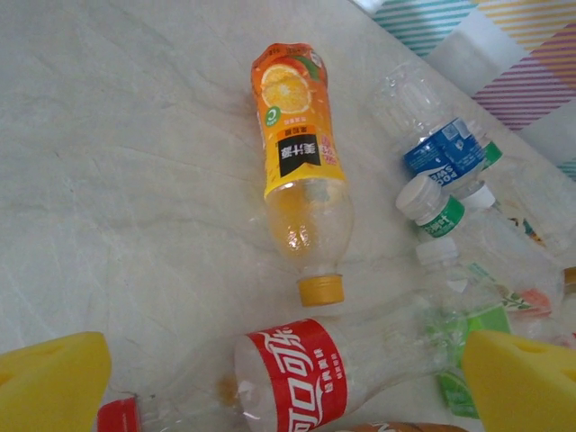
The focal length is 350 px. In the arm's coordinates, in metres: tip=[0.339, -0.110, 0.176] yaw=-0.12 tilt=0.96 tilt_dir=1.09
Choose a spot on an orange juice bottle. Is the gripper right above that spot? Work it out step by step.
Orange juice bottle: pixel (310, 215)
Going straight down, the gripper lands at: (173, 364)
Error right in the image ≈ 0.070 m
Error up in the image ≈ 0.093 m
Image right, in the arm's axes = (cos(yaw), sin(yaw)) = (cos(-0.12), sin(-0.12)) = (0.993, -0.120)
Image up, in the arm's axes = (-sin(yaw), cos(yaw)) = (0.120, 0.993)
Move = error right × image right + error up × image up = 0.070 × (0.993, -0.120) + 0.093 × (0.120, 0.993) = (0.081, 0.084) m
Target = tip + move = (0.339, -0.110) + (0.081, 0.084) = (0.420, -0.026) m
Distance to move = √(0.081² + 0.084²) = 0.117 m
Lined up (within 0.02 m)? 0.117 ≥ 0.02, so no
